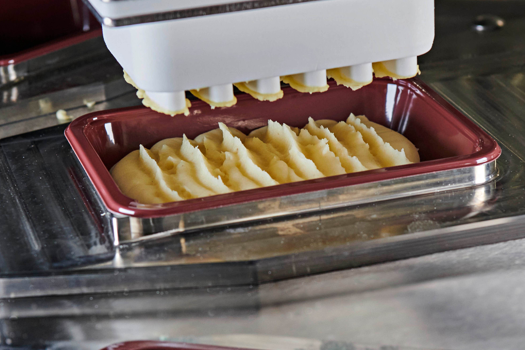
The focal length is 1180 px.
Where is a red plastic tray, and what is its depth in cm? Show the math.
Position in the image: (292, 109)
Edge pixels: (76, 153), (477, 126)
Apparent span = √((477 - 76)² + (153 - 126)²) = 402 px
Real span ≈ 20.4 cm
Depth = focal length · real span / apparent span = 1180 · 20.4 / 402 = 59.9 cm
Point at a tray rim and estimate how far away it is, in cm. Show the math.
Position in the image: (273, 190)
Edge pixels: (88, 177), (499, 149)
Apparent span = √((499 - 88)² + (177 - 149)²) = 412 px
Real span ≈ 18.7 cm
Depth = focal length · real span / apparent span = 1180 · 18.7 / 412 = 53.6 cm
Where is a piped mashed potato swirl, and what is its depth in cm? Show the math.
Position in the image: (256, 158)
Edge pixels: (111, 174), (409, 141)
Apparent span = √((409 - 111)² + (174 - 141)²) = 300 px
Real span ≈ 14.5 cm
Depth = focal length · real span / apparent span = 1180 · 14.5 / 300 = 57.0 cm
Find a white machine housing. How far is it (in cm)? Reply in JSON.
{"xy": [275, 30], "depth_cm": 48.3}
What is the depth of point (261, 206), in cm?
52.3
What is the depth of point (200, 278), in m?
0.503
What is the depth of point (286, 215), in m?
0.528
